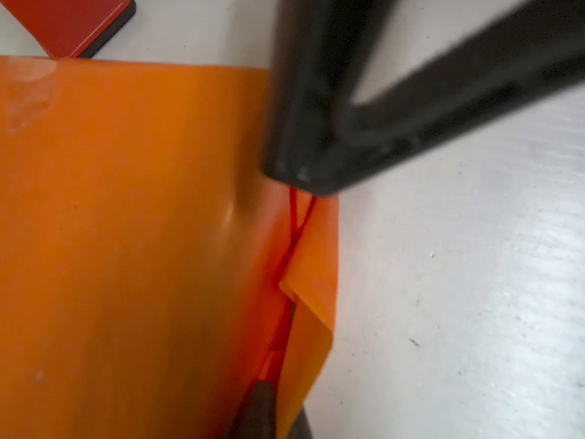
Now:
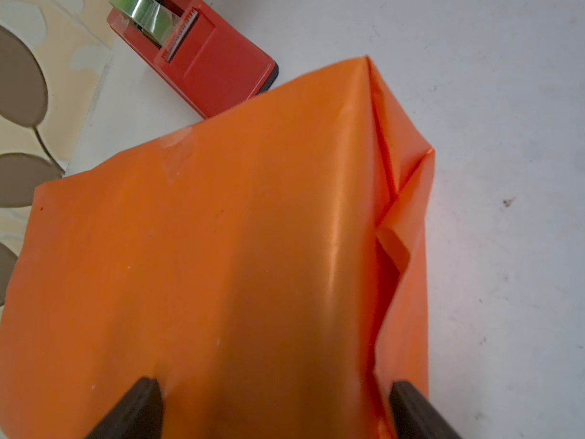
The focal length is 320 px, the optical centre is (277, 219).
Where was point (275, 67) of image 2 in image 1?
[131, 3]
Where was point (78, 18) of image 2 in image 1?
out of view
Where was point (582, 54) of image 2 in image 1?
[381, 80]
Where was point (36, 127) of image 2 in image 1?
out of view
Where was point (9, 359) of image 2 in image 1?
out of view
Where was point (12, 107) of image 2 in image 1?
out of view
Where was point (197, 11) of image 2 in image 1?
out of view
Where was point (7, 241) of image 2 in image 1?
out of view
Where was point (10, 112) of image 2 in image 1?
out of view
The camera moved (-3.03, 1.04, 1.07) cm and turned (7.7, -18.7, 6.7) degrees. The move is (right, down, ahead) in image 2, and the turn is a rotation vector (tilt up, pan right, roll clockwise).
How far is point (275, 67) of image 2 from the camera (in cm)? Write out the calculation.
Match in image 1: (131, 3)
Lens distortion: small, but non-square pixels can throw off triangulation
Depth ≈ 22.2 cm
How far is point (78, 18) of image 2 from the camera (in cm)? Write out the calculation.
Match in image 1: out of view, so can't triangulate
Depth ≈ 45.2 cm
